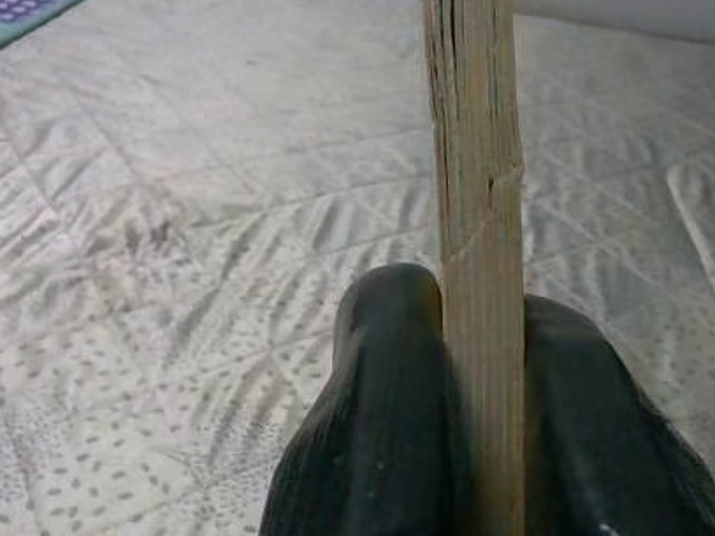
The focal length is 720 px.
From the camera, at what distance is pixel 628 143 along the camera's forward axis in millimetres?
975

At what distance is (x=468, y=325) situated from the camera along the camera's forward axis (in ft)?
0.246

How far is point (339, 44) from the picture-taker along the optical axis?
1.164 m

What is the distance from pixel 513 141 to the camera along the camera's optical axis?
78 mm

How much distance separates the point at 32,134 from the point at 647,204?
74.3 centimetres

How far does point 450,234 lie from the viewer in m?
0.078

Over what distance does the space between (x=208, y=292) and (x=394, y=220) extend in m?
0.221

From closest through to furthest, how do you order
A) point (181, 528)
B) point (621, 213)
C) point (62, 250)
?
point (181, 528)
point (62, 250)
point (621, 213)

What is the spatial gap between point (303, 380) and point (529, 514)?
529 mm

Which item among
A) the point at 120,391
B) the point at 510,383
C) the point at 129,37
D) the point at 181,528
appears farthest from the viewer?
the point at 129,37

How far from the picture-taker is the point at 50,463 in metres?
0.515

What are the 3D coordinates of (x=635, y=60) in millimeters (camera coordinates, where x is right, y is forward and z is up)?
(492, 1222, 368)

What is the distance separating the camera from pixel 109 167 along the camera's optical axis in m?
0.828

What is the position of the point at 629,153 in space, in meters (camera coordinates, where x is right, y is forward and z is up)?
(0.374, 0.948, 0.157)

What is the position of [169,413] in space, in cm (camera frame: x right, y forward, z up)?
(-14.1, 55.5, -11.1)

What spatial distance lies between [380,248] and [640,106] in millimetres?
582

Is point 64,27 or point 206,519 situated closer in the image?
point 206,519

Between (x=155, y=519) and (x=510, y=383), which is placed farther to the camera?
(x=155, y=519)

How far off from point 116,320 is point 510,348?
60.2 centimetres

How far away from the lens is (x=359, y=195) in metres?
0.815

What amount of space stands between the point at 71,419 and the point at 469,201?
53.3 centimetres

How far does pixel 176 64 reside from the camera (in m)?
1.059

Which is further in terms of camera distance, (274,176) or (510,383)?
(274,176)
